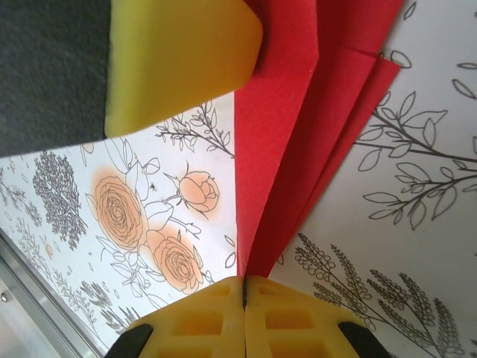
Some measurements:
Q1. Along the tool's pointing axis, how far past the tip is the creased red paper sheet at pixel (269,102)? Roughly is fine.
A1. ~0.01 m

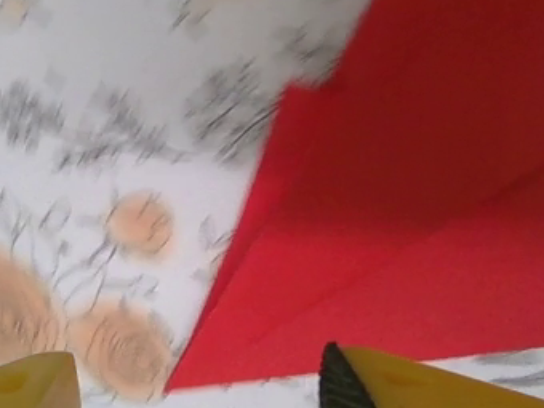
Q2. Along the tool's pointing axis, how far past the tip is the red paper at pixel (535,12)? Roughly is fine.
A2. ~0.05 m

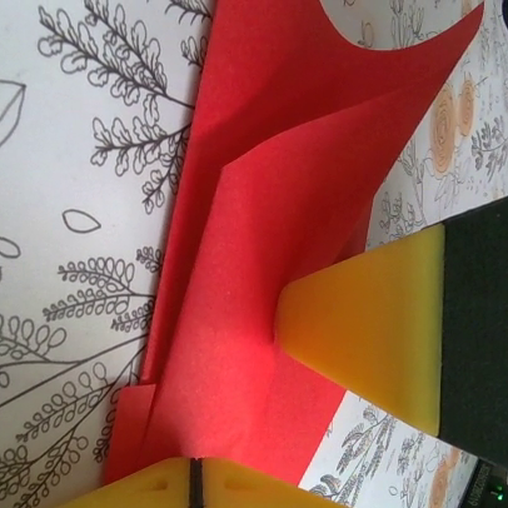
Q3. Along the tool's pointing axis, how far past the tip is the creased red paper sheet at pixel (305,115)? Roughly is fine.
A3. ~0.05 m

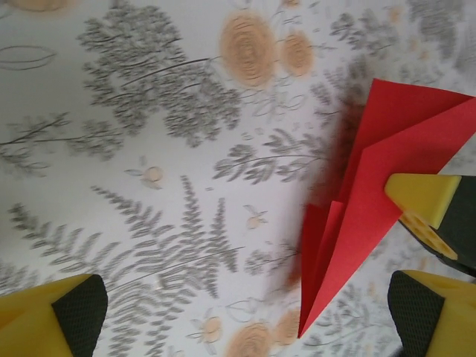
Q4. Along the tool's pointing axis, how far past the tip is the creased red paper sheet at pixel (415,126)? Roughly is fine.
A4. ~0.12 m

